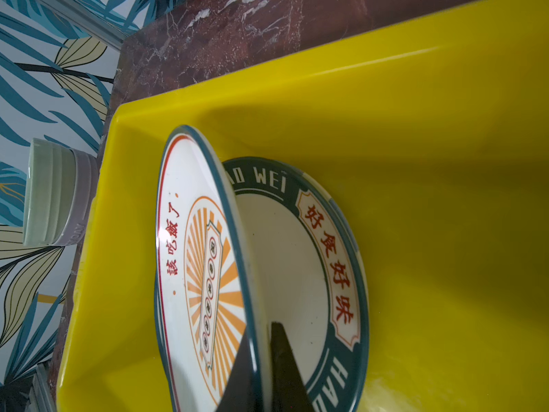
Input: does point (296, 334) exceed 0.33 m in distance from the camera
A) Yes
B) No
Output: B) No
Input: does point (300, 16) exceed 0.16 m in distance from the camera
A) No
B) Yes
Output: B) Yes
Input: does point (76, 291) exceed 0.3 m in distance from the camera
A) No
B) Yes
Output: A) No
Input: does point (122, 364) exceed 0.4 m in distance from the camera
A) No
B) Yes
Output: A) No
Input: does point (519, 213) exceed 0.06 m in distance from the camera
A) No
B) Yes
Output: B) Yes
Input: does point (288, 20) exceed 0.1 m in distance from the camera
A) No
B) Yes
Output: B) Yes
